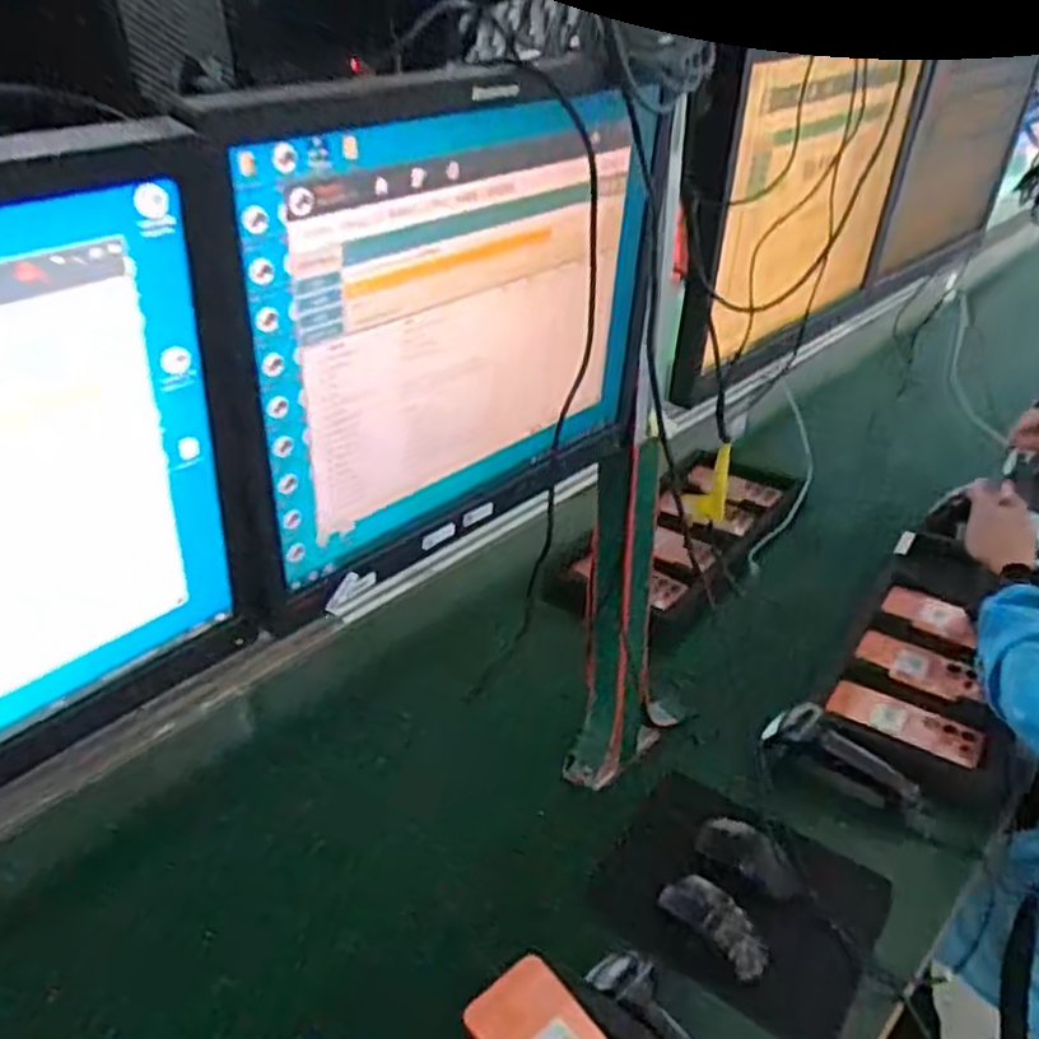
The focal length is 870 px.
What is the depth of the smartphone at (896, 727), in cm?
107.2
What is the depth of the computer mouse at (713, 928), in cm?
83.8
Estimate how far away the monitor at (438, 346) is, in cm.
56.7
